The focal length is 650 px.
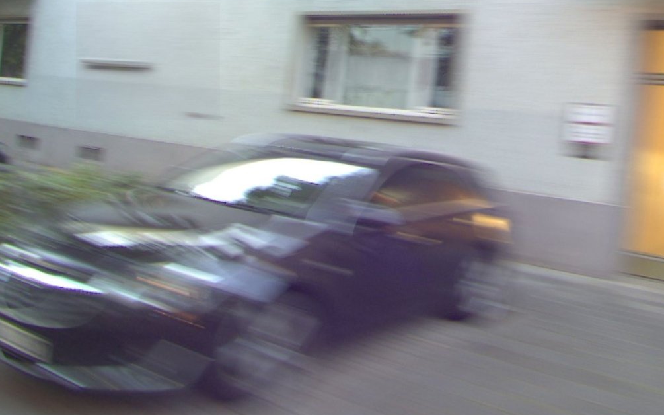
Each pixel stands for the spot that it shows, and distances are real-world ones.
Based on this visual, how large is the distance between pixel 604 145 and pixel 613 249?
123 centimetres

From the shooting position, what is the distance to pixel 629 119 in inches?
297

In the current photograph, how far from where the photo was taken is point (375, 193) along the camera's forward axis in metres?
6.25

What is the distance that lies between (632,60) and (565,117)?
1.05m

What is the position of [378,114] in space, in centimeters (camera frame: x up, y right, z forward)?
(134, 71, 970)

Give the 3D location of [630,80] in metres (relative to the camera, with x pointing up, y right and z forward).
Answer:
(1.48, 3.63, 7.48)

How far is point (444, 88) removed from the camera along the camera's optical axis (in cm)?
1513

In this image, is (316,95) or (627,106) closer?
(627,106)

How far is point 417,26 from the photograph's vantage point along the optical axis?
10.0 metres

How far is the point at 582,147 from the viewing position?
786cm

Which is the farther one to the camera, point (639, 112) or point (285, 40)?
point (285, 40)

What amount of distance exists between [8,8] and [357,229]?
15.0 m

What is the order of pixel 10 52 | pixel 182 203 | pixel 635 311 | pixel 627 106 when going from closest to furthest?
pixel 182 203
pixel 635 311
pixel 627 106
pixel 10 52

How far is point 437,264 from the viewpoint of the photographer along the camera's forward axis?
16.7ft

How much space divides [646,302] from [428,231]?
10.6 feet

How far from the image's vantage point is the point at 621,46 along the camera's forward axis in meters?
7.52

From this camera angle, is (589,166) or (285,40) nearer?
(589,166)

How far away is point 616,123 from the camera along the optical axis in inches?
300

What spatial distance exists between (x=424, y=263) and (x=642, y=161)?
13.4 ft

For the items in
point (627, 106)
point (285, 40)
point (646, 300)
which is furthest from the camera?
point (285, 40)

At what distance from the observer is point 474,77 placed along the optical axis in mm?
8762

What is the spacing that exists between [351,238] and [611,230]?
185 inches

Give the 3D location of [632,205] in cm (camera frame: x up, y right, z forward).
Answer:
(1, 377, 780)
